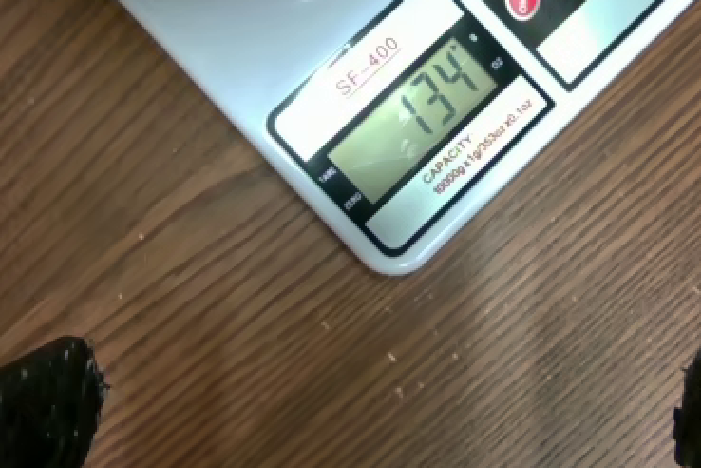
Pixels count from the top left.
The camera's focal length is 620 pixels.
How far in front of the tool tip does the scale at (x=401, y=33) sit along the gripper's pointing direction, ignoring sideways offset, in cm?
Around 10.7 cm.
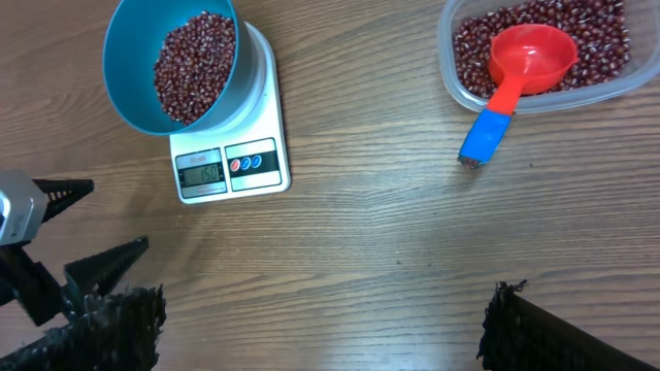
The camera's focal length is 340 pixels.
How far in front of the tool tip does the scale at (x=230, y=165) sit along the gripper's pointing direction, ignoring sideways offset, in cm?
Around 30.1 cm.
